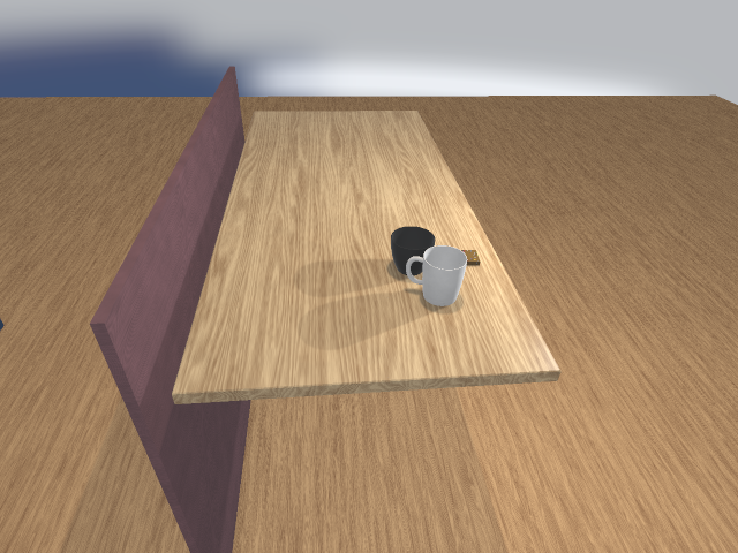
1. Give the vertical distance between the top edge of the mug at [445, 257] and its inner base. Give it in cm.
9 cm
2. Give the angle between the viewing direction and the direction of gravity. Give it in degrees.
53°
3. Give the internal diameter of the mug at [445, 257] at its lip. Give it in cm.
9 cm
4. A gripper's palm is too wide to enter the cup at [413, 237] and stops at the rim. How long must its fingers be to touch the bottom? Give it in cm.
8 cm
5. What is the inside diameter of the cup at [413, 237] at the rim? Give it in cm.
9 cm
